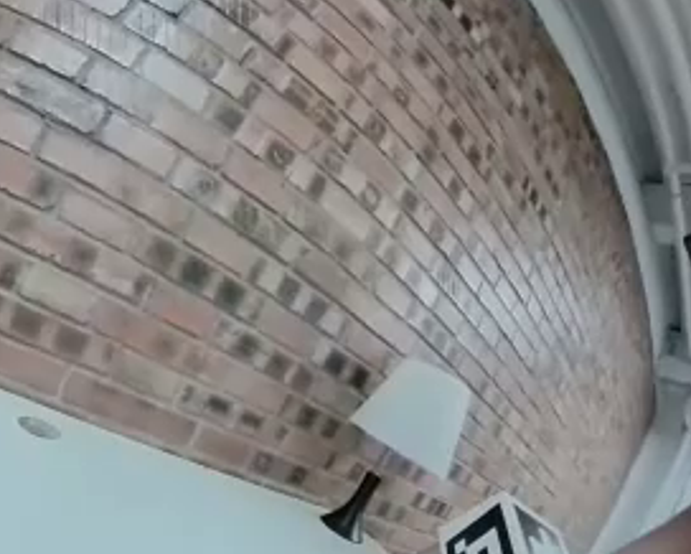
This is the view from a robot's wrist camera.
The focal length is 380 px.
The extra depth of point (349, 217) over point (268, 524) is 0.282 m.
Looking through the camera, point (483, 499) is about 1.218 m away.
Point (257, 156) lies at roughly 0.653 m from the camera.
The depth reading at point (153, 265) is 0.544 m.
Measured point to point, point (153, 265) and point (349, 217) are 0.379 m apart.
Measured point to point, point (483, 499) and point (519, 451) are 0.224 m apart.
